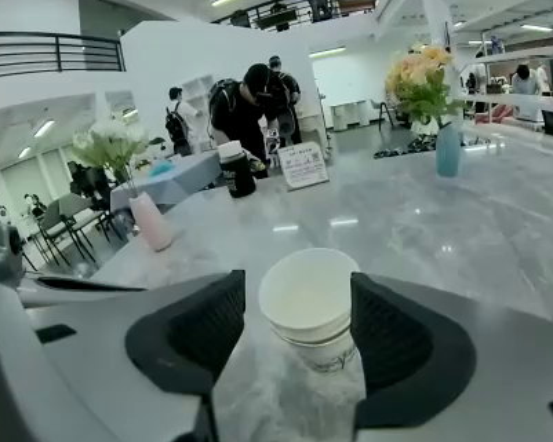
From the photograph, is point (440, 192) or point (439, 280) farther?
point (440, 192)

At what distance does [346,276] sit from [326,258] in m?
0.022

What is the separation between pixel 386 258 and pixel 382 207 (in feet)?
0.463

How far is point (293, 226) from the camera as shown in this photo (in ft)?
1.335

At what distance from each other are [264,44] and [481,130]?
143.34 inches

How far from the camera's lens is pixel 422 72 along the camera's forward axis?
0.275m

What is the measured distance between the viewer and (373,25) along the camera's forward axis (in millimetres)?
2984

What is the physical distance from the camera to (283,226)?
417 mm

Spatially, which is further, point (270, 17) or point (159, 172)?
point (270, 17)

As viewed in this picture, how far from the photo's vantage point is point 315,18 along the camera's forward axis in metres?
3.284

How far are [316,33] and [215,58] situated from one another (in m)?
2.431

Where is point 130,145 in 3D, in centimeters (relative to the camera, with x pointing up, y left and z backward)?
(15.3, 33.2, -39.8)

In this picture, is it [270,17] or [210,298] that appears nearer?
[210,298]

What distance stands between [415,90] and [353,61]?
16.702 ft

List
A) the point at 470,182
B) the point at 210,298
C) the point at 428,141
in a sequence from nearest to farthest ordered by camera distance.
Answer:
the point at 210,298, the point at 470,182, the point at 428,141

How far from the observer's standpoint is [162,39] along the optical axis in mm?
2747

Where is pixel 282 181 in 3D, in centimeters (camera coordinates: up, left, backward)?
(12.4, -1.7, -64.4)

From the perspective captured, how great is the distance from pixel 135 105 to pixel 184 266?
4.790m

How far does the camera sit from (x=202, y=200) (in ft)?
2.214

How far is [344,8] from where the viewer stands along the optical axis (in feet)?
9.947

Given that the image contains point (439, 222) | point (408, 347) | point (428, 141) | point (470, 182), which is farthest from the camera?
point (428, 141)

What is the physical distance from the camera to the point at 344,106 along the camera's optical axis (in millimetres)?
4321

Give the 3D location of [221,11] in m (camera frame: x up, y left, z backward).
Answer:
(5.521, 1.697, -3.802)
